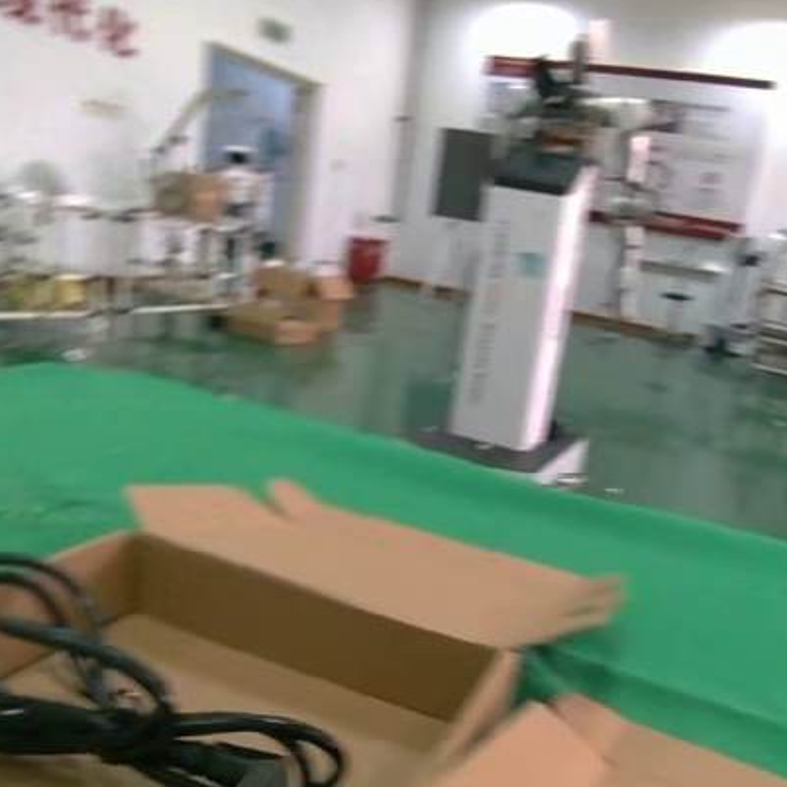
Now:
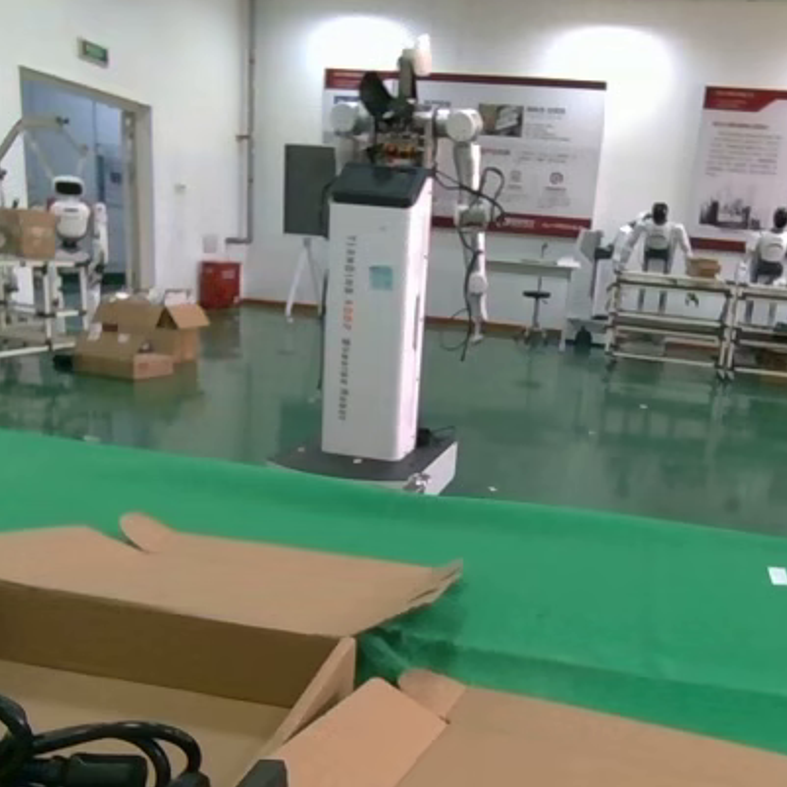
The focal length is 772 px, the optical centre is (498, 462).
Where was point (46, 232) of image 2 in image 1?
[214, 198]
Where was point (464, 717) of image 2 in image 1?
[627, 759]
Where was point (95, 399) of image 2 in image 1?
[240, 359]
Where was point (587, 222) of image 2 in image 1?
[737, 227]
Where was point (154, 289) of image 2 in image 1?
[305, 259]
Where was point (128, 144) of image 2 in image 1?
[296, 119]
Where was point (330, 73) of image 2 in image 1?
[494, 60]
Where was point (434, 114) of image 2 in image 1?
[599, 102]
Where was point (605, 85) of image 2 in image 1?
[774, 84]
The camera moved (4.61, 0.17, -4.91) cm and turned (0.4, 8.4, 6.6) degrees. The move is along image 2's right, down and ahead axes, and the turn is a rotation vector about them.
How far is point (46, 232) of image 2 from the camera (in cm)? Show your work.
Same point in image 1: (214, 198)
Lens distortion: small
Without the rotation = (214, 198) rotated by (-0.4, -8.4, -6.6) degrees = (47, 229)
Shift in y = 229 - 232 = -3 px, too small to triangulate
Estimated depth: about 473.4 cm
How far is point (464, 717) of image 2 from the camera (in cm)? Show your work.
Same point in image 1: (627, 759)
Lens distortion: small
Without the rotation = (627, 759) rotated by (-0.4, -8.4, -6.6) degrees = (546, 750)
Shift in x = 546 - 464 = 82 px
Pixels from centre = 546 - 498 = 48 px
Depth = (focal length * move right - pixels from centre * move ahead) / shift = (772 * 4.61 - 48 * (-4.91)) / 82 = (3558.92 - (-235.68)) / 82 = 3794.6 / 82 = 46.3 cm
